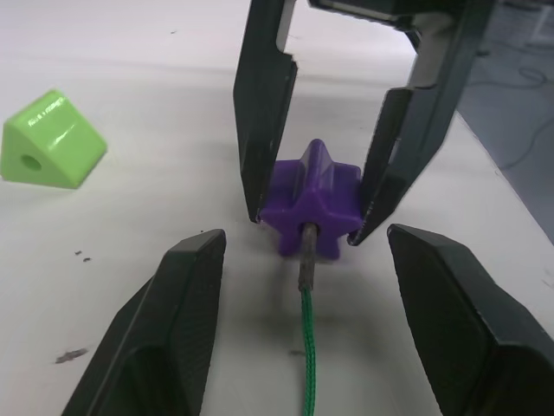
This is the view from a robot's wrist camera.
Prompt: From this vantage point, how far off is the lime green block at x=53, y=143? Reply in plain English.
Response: Approximately 13.2 centimeters.

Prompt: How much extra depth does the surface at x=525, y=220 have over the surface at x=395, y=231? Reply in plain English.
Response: 4.3 centimeters, approximately.

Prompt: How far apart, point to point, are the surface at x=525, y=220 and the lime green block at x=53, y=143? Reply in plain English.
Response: About 19.5 centimeters apart.

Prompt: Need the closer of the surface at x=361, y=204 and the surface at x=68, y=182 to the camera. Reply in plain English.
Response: The surface at x=361, y=204 is closer to the camera.

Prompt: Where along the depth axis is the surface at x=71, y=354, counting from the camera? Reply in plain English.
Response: It's 9.3 centimeters away.

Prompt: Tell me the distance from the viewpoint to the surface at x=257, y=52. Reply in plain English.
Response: Close to 9.3 centimeters.

